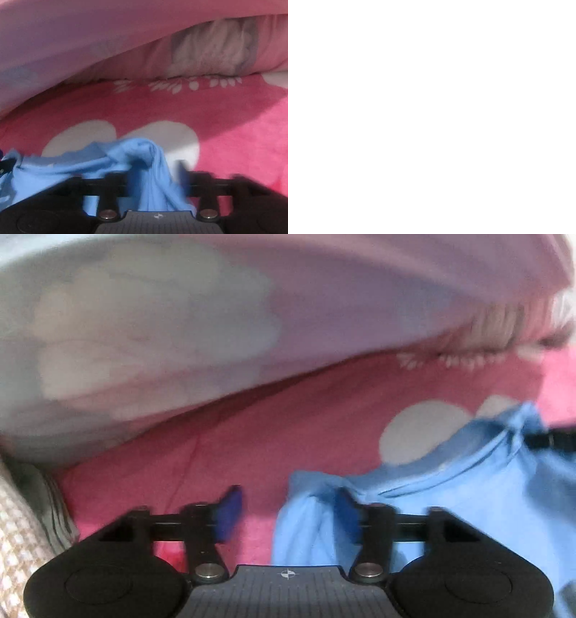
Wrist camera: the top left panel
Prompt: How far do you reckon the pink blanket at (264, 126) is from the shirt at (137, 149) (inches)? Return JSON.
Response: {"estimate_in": 6.2}

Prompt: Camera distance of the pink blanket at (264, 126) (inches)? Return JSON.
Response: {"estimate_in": 6.8}

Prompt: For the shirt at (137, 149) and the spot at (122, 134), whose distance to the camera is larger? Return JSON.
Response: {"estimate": "spot at (122, 134)"}

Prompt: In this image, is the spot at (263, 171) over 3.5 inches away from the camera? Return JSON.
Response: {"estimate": true}

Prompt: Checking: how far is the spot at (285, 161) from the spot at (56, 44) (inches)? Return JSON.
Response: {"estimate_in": 9.4}

